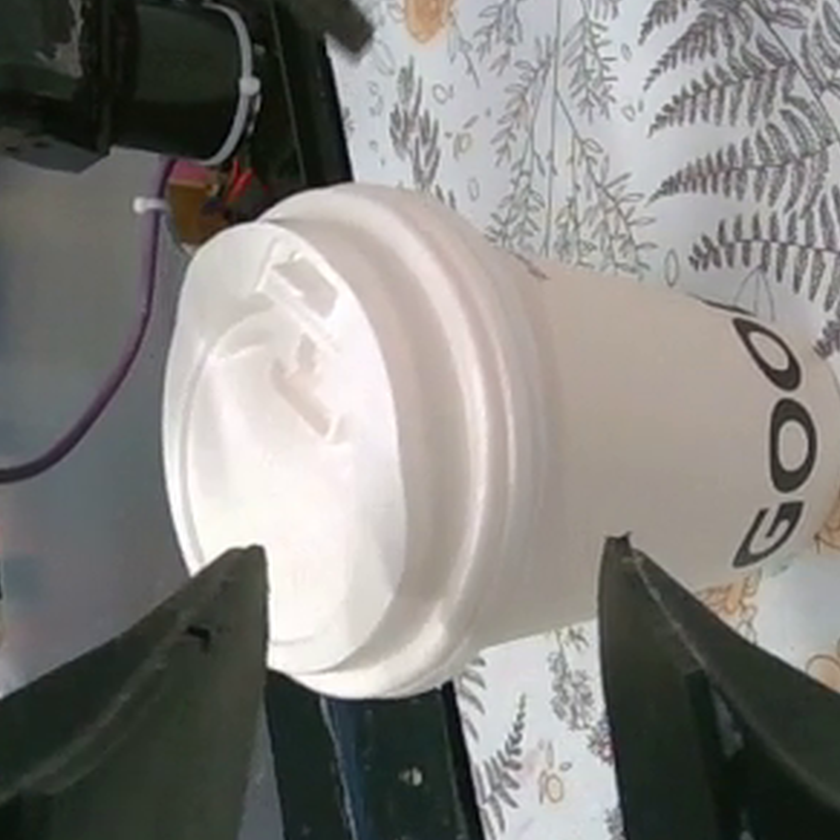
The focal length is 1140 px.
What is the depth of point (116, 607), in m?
0.612
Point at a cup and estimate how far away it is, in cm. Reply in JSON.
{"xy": [420, 414], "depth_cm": 17.0}
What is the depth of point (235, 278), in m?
0.198
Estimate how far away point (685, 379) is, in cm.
21.3
